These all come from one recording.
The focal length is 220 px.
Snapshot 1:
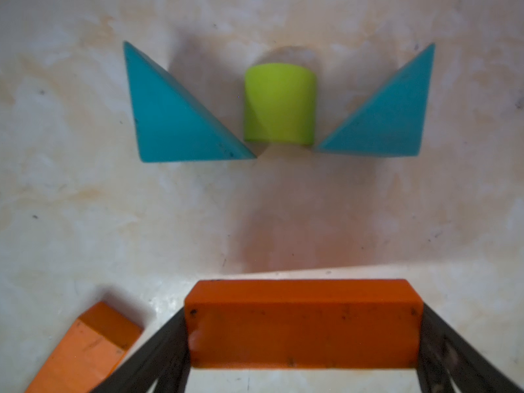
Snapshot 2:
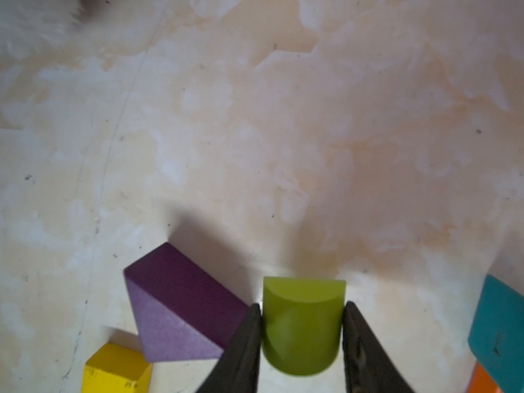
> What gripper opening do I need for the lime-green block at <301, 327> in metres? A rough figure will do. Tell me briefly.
The estimated width of the lime-green block at <301, 327> is 0.03m.
